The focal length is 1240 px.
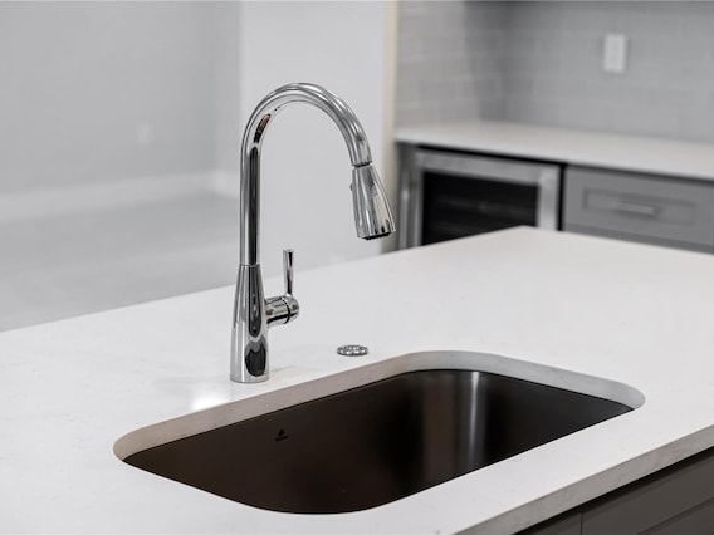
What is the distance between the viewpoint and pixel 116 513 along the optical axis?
4.07ft

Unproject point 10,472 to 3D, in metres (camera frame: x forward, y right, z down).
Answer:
(1.34, -0.37, 0.22)

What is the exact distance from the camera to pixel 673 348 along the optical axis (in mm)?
1841

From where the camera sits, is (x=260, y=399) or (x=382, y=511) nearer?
(x=382, y=511)

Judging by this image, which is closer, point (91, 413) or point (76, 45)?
point (91, 413)

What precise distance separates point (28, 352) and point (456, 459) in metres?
0.64

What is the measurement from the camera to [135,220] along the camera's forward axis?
3.69 meters

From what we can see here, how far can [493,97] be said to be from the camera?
4738 millimetres

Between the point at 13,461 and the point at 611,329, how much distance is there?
0.97 m

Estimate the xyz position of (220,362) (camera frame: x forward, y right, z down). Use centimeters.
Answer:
(174, -19, 13)

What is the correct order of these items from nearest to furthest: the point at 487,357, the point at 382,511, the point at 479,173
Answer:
the point at 382,511
the point at 487,357
the point at 479,173

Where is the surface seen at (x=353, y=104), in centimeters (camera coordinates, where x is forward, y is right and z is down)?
(430, -1, -56)

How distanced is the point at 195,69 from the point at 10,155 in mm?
699

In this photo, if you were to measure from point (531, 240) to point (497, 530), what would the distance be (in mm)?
1405

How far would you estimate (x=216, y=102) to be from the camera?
152 inches

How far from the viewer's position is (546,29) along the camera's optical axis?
4.59m

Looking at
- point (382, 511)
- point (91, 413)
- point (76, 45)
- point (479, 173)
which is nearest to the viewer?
point (382, 511)

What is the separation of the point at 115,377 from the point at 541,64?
3274 millimetres

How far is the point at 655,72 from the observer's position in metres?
4.33

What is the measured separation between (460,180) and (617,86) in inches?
29.0

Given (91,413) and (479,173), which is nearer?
(91,413)

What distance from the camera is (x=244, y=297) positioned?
5.36 feet

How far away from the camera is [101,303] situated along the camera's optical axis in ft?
12.0
